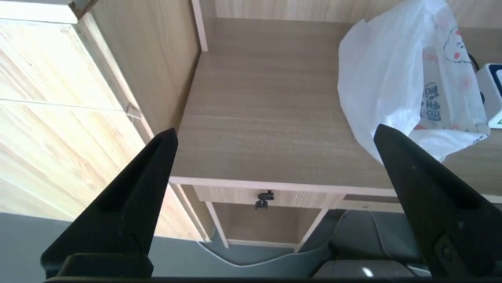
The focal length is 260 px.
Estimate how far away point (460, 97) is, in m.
0.464
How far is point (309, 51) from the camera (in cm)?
61.9
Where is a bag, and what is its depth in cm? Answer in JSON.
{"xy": [408, 71], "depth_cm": 37.3}
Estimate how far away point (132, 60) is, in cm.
34.7
